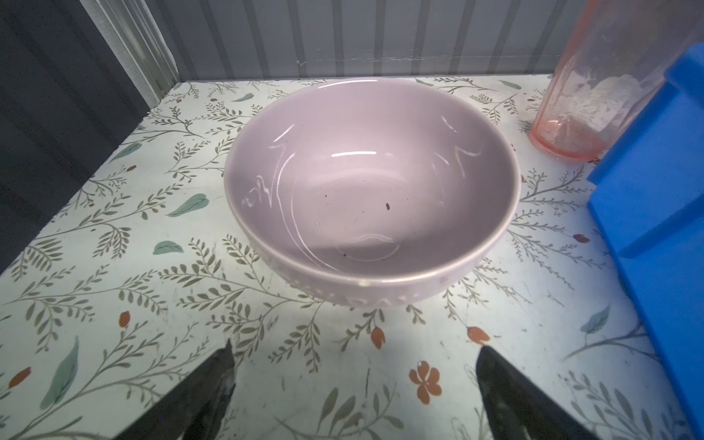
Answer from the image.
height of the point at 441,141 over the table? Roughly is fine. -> 4cm.
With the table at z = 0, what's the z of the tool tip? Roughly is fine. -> 5cm.
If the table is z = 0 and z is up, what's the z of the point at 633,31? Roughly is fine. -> 9cm.
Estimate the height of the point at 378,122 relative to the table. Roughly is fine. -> 4cm.
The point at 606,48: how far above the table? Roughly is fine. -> 8cm.
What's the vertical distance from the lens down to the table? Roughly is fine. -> 15cm.
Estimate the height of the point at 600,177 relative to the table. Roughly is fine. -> 2cm.
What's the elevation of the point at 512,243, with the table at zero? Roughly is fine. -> 0cm.
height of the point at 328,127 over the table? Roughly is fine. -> 4cm.
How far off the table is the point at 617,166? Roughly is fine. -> 4cm.
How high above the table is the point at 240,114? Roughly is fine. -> 0cm.
